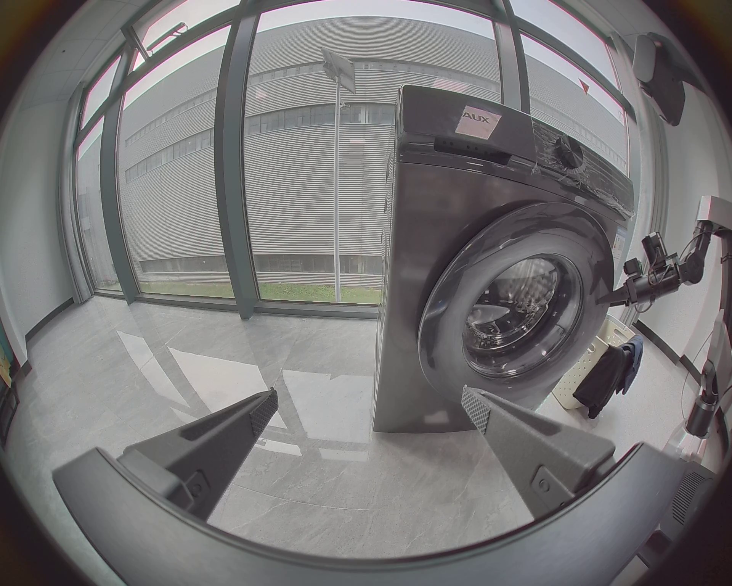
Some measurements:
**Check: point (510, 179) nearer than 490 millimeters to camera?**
yep

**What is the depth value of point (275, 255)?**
roughly 1104 millimeters

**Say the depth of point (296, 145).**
roughly 833 millimeters

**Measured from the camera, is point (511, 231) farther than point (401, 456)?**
nope

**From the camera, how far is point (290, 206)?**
roughly 977 millimeters

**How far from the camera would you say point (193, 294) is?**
roughly 1212 millimeters

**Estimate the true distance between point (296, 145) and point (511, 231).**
roughly 1043 millimeters

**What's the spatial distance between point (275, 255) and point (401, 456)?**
roughly 1140 millimeters

